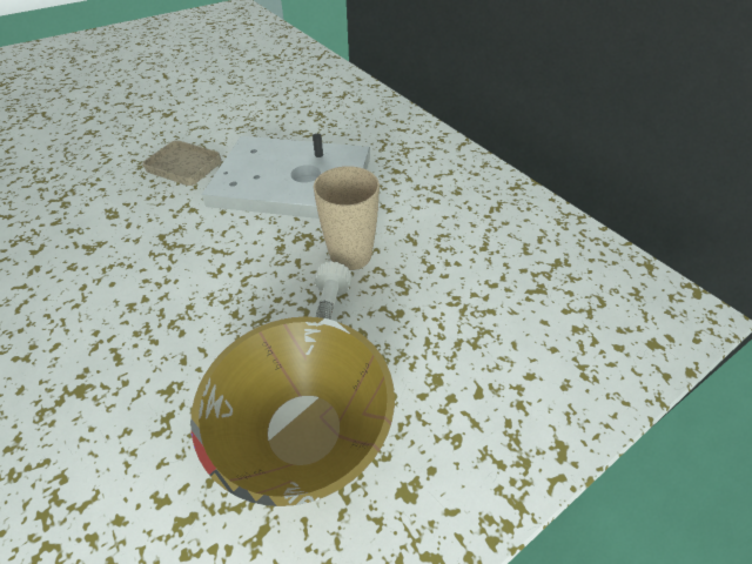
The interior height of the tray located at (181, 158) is 8 mm.
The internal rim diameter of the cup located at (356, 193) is 48 mm.
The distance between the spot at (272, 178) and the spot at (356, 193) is 122 mm.
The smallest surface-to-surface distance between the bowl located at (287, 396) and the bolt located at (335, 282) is 20 mm.
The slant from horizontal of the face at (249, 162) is 0 deg.
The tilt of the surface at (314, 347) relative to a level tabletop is 56 deg.
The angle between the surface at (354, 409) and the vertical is 36 deg.
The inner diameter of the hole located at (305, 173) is 31 mm.
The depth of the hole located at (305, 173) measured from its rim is 13 mm.
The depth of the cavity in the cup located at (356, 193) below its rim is 69 mm.
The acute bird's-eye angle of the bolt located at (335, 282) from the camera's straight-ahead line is 8 deg.
